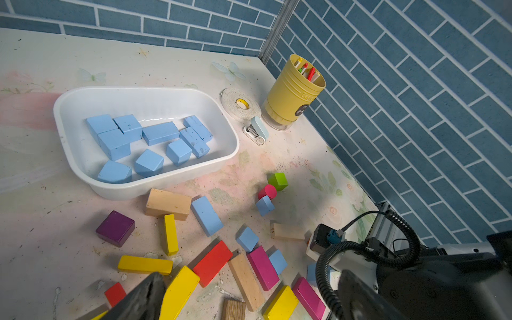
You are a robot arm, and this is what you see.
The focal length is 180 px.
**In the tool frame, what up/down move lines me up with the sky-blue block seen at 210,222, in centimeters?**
11.6 cm down.

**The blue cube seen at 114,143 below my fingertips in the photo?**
No.

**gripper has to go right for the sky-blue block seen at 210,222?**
No.

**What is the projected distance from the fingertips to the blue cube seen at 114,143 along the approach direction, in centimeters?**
19.5 cm.

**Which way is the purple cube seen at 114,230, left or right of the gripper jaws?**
Left.

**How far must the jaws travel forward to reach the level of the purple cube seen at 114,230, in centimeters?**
10.5 cm.

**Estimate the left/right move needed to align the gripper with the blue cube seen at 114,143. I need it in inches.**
8.0 in left.

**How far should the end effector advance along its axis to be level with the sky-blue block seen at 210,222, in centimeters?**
16.5 cm.

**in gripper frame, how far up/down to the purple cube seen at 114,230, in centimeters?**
7.2 cm down.

